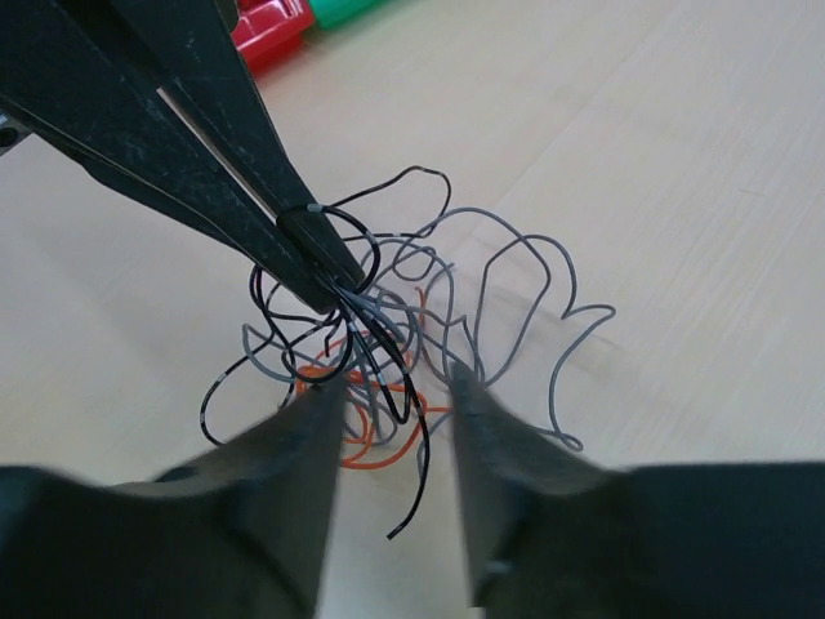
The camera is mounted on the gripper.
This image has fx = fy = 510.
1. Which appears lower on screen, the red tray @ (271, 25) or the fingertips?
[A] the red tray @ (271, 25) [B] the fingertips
B
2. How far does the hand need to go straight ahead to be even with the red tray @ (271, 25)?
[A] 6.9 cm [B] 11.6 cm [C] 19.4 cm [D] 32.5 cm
D
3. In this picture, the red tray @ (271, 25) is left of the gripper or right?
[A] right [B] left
B
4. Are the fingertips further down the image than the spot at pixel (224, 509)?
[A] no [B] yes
A
